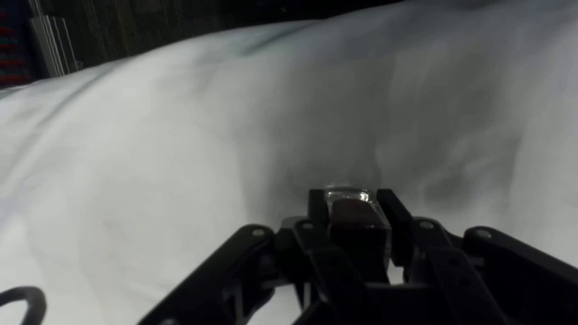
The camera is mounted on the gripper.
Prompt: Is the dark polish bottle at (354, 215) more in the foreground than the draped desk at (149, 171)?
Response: Yes.

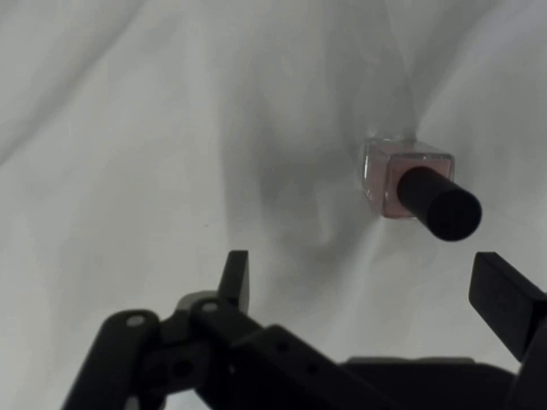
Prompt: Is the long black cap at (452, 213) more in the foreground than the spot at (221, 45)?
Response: Yes.

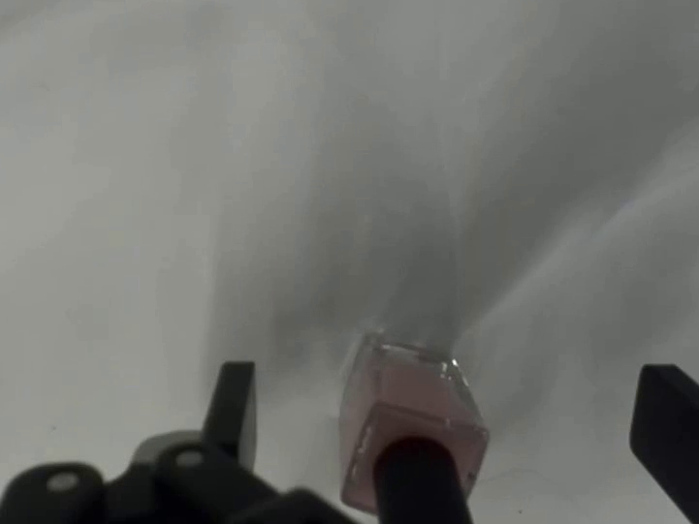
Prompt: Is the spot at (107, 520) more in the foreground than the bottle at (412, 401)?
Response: Yes.

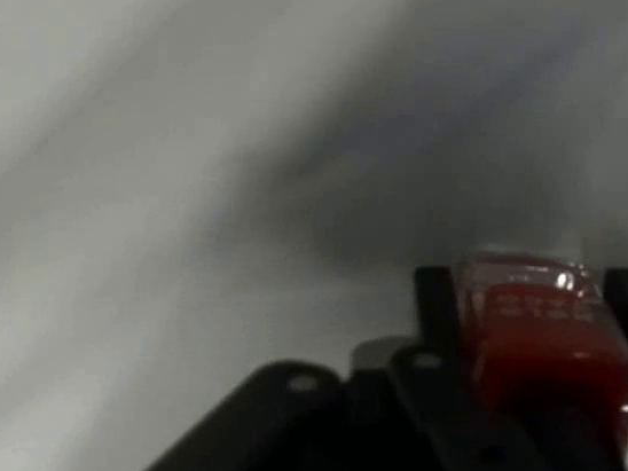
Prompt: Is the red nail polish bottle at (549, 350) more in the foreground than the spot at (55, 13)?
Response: Yes.

